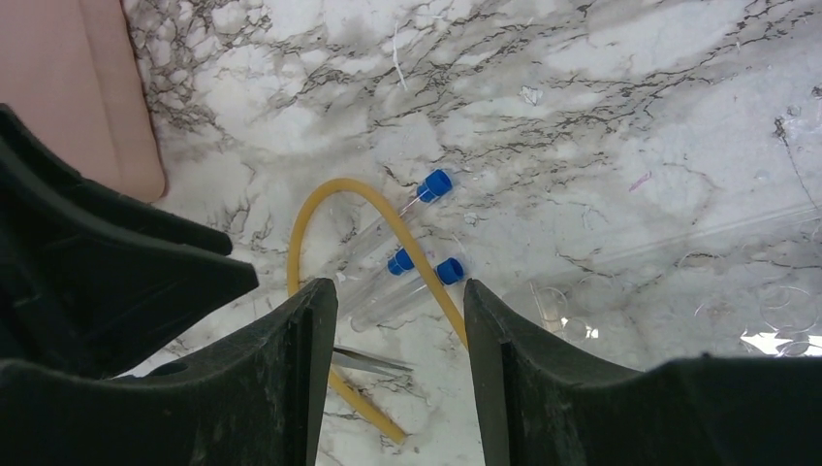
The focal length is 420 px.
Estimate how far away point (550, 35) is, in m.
0.198
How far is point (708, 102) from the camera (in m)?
0.170
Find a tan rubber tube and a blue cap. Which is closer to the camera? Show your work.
Tan rubber tube: pixel (337, 184), depth ≈ 26.2 cm
Blue cap: pixel (435, 184), depth ≈ 22.6 cm
Depths: 22.6 < 26.2
Closer to the camera: blue cap
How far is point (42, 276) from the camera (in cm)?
14.9
